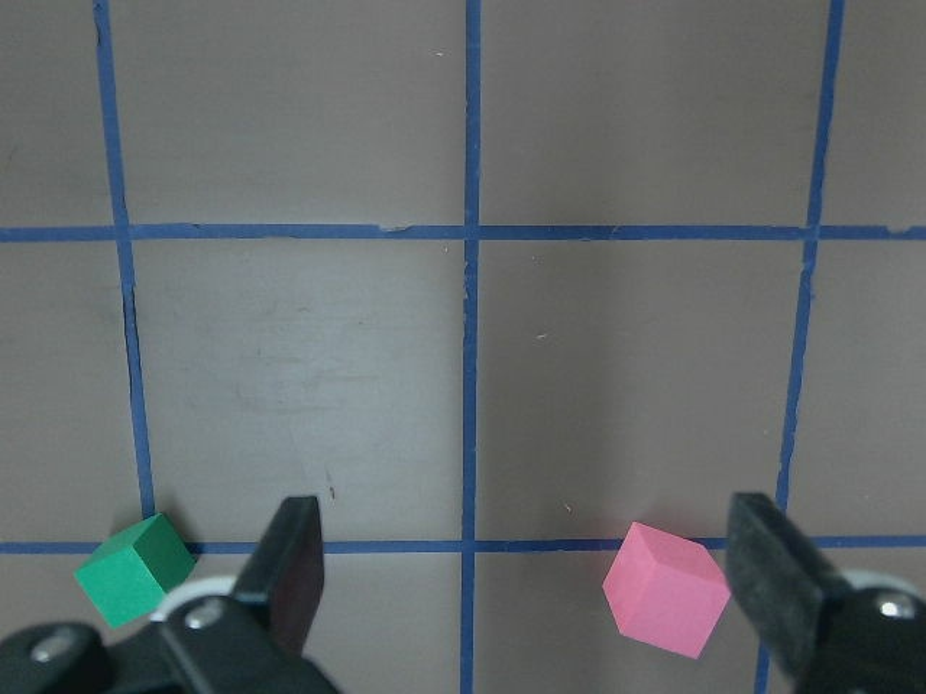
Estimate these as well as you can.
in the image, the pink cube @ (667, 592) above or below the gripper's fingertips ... below
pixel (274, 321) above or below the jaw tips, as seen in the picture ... above
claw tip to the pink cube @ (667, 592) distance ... 0.345 m
